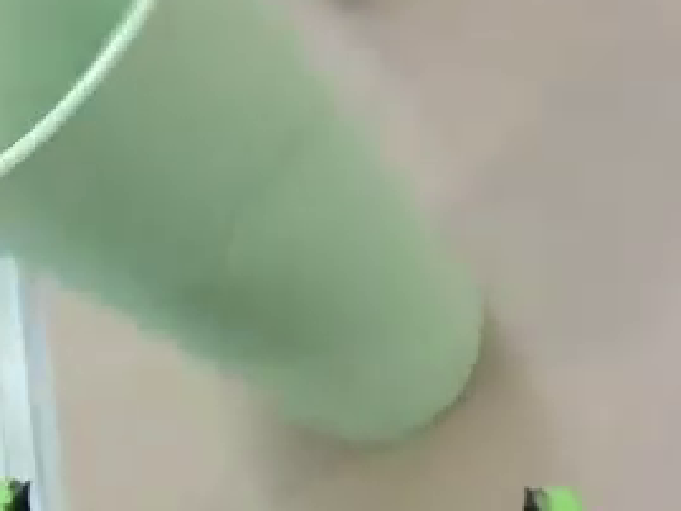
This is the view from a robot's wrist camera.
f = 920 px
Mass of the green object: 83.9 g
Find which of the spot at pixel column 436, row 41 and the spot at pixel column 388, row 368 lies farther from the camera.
the spot at pixel column 436, row 41
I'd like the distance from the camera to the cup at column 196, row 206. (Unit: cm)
roughly 17.6 centimeters
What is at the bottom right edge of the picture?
A green and black gripper tip
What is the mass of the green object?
The green object has a mass of 83.9 g.
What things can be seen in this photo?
A green cup on a plain beige-pink surface, a pale strip at the left edge, and bright green and black gripper tips at the bottom.
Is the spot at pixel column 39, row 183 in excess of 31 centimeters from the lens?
no
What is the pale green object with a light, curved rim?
It is a cup.
